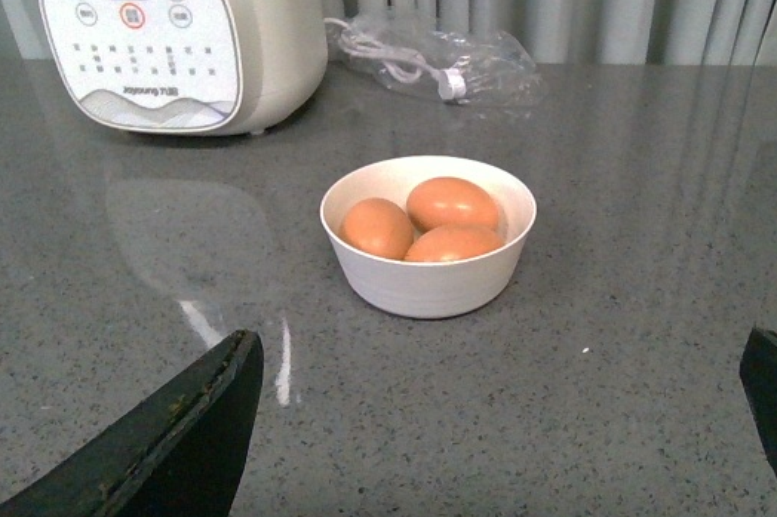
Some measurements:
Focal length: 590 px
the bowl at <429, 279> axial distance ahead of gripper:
15.7 centimeters
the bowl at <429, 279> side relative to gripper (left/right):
left
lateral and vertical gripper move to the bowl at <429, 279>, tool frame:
left by 1.5 centimeters and down by 10.1 centimeters
